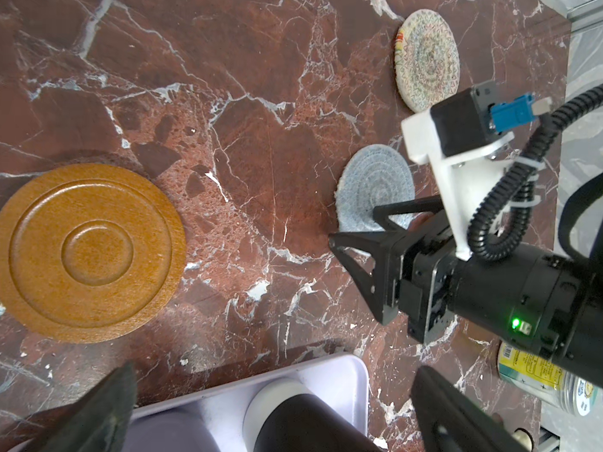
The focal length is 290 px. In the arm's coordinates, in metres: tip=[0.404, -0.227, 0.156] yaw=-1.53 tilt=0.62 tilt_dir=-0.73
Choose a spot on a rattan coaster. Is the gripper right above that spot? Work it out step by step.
Rattan coaster: at (426, 54)
Where the gripper would land: (186, 284)
Error right in the picture ~ 0.259 m
Error up in the picture ~ 0.215 m
Picture right, in the arm's axes = (cos(yaw), sin(yaw)) = (cos(-1.53), sin(-1.53)) = (0.041, -0.999)
Picture up, in the arm's axes = (-sin(yaw), cos(yaw)) = (0.999, 0.041)
Move = error right * picture right + error up * picture up = 0.259 * (0.041, -0.999) + 0.215 * (0.999, 0.041) = (0.225, -0.250) m
Target = tip + move = (0.404, -0.227) + (0.225, -0.250) = (0.629, -0.477) m
Length of the move = sqrt(0.225**2 + (-0.250)**2) = 0.336 m
Lined up (within 0.02 m)? 0.336 >= 0.02, so no
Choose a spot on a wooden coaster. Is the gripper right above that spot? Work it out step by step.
Wooden coaster: at (88, 251)
Where the gripper would land: (186, 284)
Error right in the picture ~ -0.064 m
Error up in the picture ~ 0.030 m
Picture right, in the arm's axes = (cos(yaw), sin(yaw)) = (cos(-1.53), sin(-1.53)) = (0.041, -0.999)
Picture up, in the arm's axes = (-sin(yaw), cos(yaw)) = (0.999, 0.041)
Move = error right * picture right + error up * picture up = -0.064 * (0.041, -0.999) + 0.030 * (0.999, 0.041) = (0.027, 0.065) m
Target = tip + move = (0.404, -0.227) + (0.027, 0.065) = (0.431, -0.162) m
Length of the move = sqrt(0.027**2 + 0.065**2) = 0.070 m
Lined up (within 0.02 m)? 0.070 >= 0.02, so no
